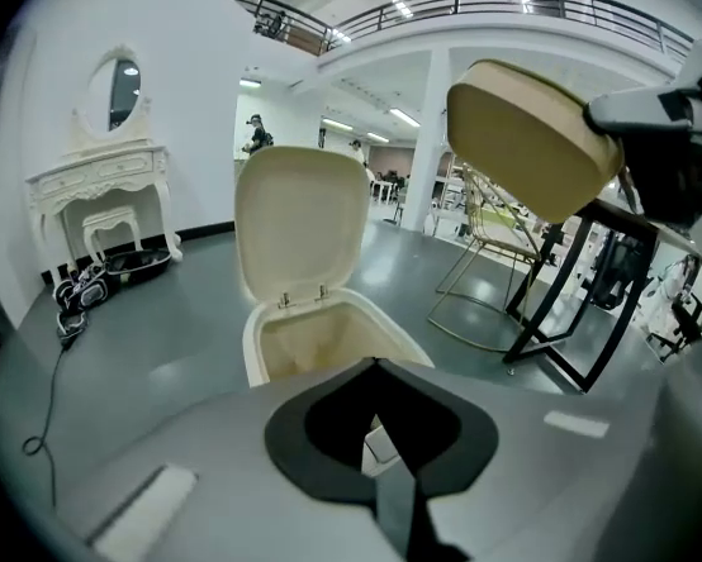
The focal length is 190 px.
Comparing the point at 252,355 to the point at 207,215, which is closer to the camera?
the point at 252,355

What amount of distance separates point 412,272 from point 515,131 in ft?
4.265

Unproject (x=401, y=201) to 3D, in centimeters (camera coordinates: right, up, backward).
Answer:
(83.4, 134.9, -300.4)

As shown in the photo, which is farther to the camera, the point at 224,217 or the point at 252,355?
the point at 224,217

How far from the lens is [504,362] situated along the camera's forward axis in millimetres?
679

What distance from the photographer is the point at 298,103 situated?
10.774 feet

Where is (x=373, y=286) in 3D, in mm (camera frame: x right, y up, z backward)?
(132, -35, -1140)

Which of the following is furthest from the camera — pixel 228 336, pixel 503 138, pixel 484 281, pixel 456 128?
pixel 484 281

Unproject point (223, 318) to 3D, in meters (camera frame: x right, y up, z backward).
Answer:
(-0.570, -0.171, -0.787)

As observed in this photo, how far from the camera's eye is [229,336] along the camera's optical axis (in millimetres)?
717

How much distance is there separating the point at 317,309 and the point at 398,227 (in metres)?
2.300

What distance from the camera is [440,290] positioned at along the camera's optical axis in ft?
3.839

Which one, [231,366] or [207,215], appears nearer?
[231,366]

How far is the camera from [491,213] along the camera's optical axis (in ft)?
7.574

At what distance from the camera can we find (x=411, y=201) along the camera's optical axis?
210.1 centimetres

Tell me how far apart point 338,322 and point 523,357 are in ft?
3.077

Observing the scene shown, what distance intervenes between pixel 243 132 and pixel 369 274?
13.219 ft

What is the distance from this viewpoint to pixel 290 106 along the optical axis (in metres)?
3.238

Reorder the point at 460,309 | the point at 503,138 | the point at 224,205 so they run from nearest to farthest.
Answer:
the point at 503,138
the point at 460,309
the point at 224,205

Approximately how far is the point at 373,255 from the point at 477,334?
98.2 cm

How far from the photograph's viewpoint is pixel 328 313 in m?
0.378

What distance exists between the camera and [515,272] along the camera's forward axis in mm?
1526

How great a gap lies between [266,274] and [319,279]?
0.325 ft
